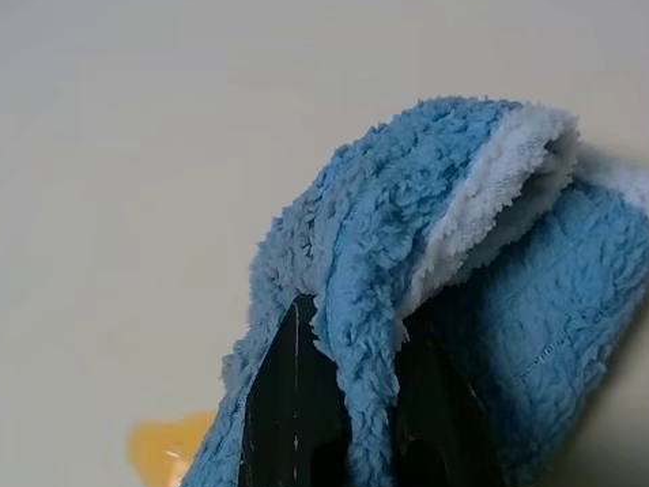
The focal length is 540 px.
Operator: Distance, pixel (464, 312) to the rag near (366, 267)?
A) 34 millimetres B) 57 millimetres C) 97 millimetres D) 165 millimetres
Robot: A
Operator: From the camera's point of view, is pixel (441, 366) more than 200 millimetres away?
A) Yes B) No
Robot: B
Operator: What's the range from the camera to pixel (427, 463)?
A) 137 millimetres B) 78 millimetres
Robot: B
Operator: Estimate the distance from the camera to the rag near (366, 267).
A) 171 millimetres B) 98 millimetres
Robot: B
